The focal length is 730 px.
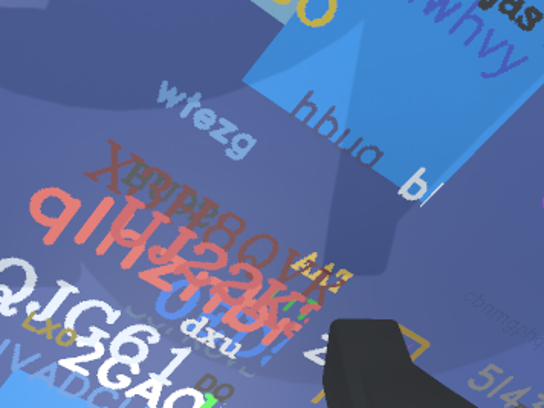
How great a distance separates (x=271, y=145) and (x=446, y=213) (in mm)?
29

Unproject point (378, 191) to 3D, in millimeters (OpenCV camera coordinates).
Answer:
(15, -2, 109)

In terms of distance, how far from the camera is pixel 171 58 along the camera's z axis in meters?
0.095

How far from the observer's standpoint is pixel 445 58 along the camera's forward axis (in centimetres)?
9.9

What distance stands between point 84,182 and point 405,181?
0.152 feet

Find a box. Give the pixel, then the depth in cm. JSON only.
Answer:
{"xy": [229, 124], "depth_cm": 10.1}

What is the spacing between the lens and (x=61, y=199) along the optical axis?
0.104 metres

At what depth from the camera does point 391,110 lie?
0.335 ft

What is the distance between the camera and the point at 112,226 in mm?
107

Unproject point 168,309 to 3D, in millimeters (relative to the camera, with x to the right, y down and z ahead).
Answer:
(-16, 17, 116)

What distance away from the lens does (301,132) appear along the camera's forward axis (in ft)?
0.336

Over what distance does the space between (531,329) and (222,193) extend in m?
0.058

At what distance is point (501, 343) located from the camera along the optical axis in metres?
0.127

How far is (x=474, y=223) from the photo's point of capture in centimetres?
11.3
